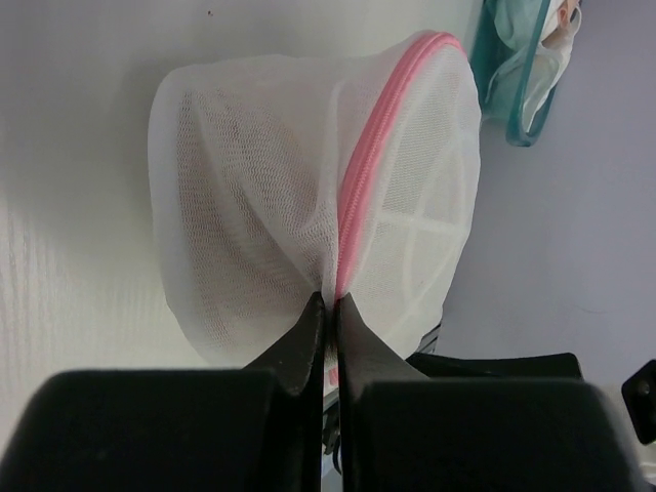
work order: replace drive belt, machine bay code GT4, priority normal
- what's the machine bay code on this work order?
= the machine bay code is GT4.
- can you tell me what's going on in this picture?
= a black two-fingered gripper is at a white mesh laundry bag with pink trim on a pale surface, with a teal container off in the top corner.
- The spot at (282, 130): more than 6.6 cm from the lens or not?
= yes
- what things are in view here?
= a white mesh bag with a pink zipper, black gripper fingers, a teal basket or bin with fabric in it, a pale tabletop
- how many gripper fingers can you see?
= two fingers
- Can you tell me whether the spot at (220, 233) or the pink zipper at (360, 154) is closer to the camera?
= pink zipper at (360, 154)
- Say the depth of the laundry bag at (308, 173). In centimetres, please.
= 14.5
